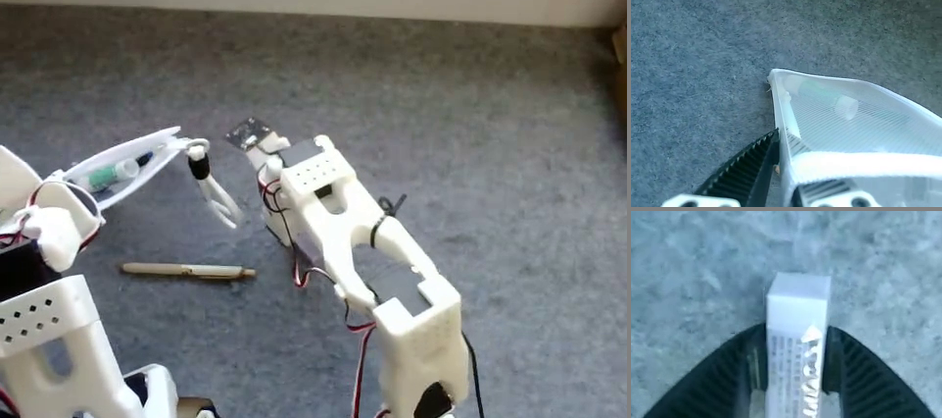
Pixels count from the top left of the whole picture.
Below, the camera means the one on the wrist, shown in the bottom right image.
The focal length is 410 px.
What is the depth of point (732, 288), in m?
0.128
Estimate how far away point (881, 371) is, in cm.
10.6
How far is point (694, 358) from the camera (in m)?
0.138
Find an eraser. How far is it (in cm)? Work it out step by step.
Location: (794, 393)
Endpoints: (768, 371), (822, 375)
Size in the image = sqrt((822 - 768)^2 + (375 - 371)^2) = 54 px
Real size ≈ 1.5 cm
Depth = focal length * real size / size in the image = 410 * 1.5 / 54 = 11.4 cm
